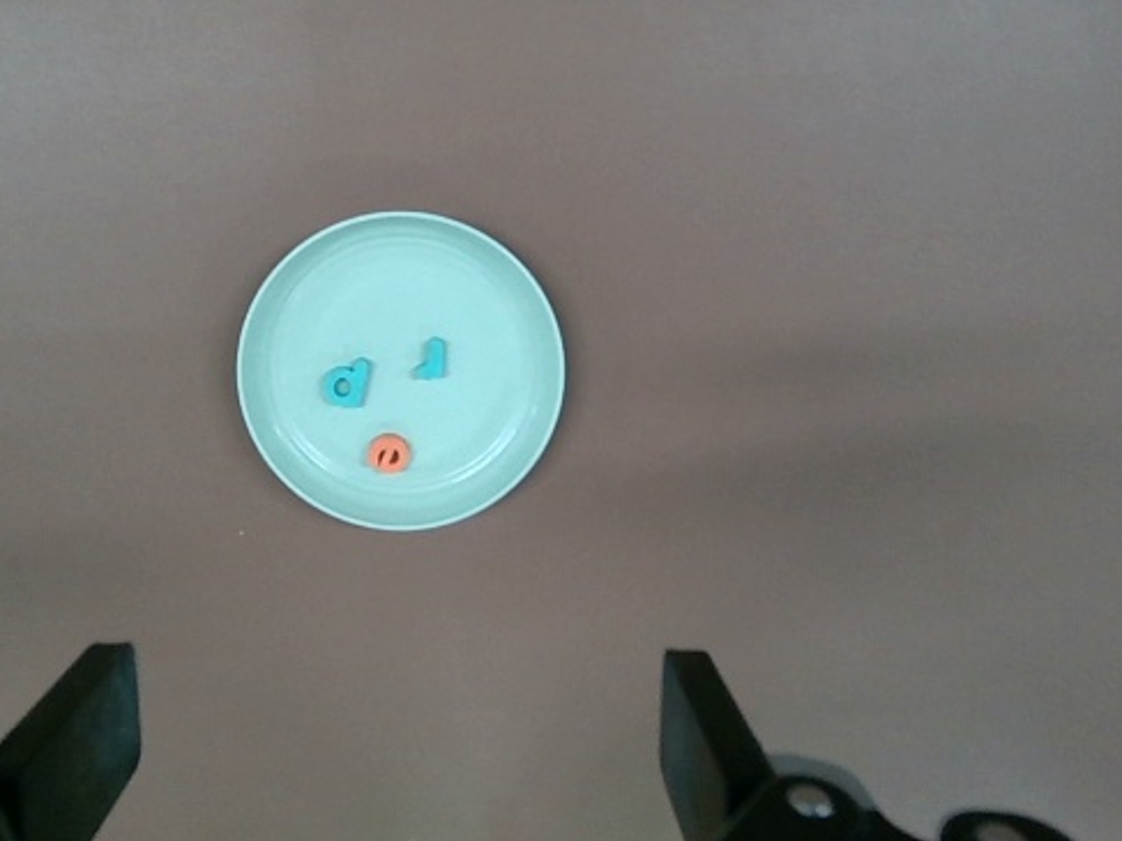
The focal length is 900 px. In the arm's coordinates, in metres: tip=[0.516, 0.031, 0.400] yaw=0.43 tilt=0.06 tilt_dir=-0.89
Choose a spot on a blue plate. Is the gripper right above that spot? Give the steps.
Blue plate: pixel (402, 342)
Spot straight below the gripper: (433, 331)
Error right in the picture ≈ -0.020 m
Error up in the picture ≈ -0.006 m
Picture right, in the arm's axes = (cos(yaw), sin(yaw)) = (cos(0.43), sin(0.43)) = (0.909, 0.417)
Picture up, in the arm's axes = (-sin(yaw), cos(yaw)) = (-0.417, 0.909)
Move = error right · picture right + error up · picture up = -0.020 · (0.909, 0.417) + (-0.006) · (-0.417, 0.909) = (-0.016, -0.014) m
New position = tip + move = (0.516, 0.031) + (-0.016, -0.014) = (0.500, 0.017) m
Distance to move = √((-0.016)² + (-0.014)²) = 0.021 m
Lined up (within 0.02 m)? 0.021 ≥ 0.02, so no
